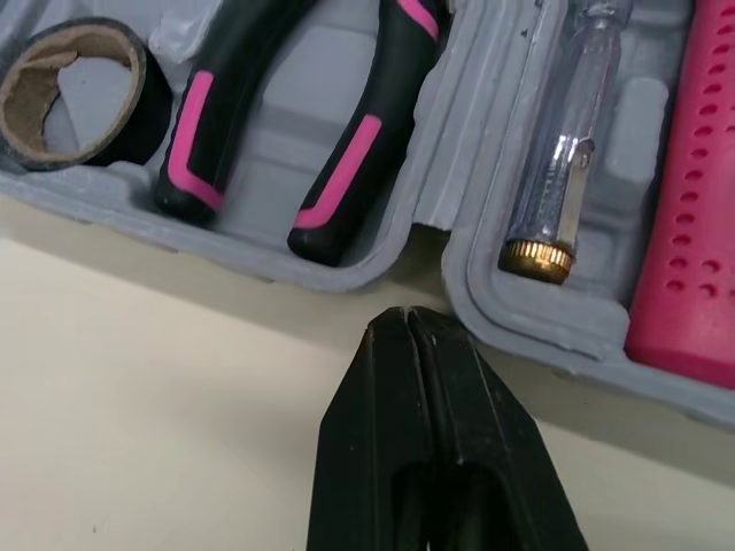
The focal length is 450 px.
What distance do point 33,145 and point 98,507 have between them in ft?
0.280

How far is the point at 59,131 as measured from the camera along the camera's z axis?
4.34 inches

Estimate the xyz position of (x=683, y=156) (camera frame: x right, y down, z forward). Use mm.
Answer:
(62, -24, 89)

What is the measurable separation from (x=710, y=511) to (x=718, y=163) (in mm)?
66

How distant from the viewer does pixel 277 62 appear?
10.9 cm

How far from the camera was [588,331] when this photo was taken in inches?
3.08

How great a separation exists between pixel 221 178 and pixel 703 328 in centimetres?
10.0

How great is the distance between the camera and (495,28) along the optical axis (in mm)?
95

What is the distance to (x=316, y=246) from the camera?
89mm

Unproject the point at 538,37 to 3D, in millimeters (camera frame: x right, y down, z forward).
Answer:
(35, -50, 93)

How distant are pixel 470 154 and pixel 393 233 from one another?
0.073 ft

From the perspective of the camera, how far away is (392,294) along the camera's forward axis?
0.099m

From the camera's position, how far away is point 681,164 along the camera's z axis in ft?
0.291

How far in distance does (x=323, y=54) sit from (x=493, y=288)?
7.0cm

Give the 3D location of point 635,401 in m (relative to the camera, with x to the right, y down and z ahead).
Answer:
(0.053, 0.025, 0.089)

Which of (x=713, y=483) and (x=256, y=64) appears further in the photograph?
(x=256, y=64)

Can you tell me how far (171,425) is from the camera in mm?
98

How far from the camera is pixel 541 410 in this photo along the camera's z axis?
0.091 meters

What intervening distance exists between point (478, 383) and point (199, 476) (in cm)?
6.4
